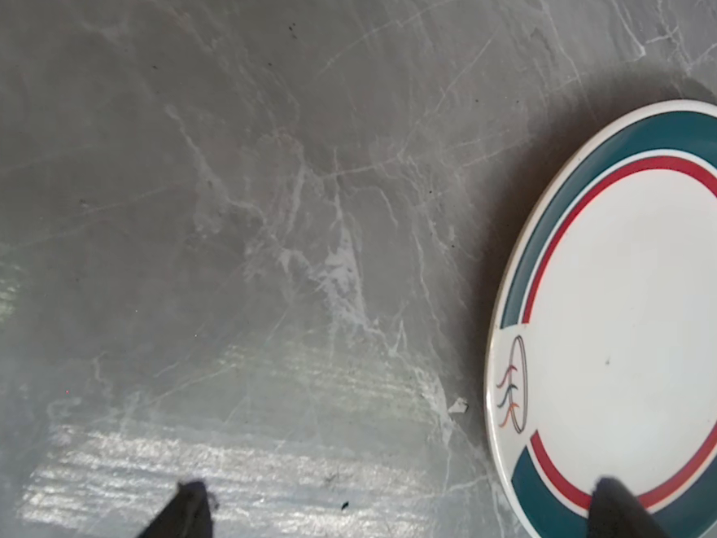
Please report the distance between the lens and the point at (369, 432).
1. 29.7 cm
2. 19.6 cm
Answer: 2
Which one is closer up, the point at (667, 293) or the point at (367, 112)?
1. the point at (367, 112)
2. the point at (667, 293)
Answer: 1
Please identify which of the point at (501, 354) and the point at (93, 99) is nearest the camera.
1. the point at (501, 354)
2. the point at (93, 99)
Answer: 2
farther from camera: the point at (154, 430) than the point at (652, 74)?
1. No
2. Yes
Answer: 1
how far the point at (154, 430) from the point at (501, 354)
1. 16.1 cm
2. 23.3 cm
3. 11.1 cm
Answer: 3
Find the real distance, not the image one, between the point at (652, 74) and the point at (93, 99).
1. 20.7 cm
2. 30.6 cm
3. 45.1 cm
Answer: 1
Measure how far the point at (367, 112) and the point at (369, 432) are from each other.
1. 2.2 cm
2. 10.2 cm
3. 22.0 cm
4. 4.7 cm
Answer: 2
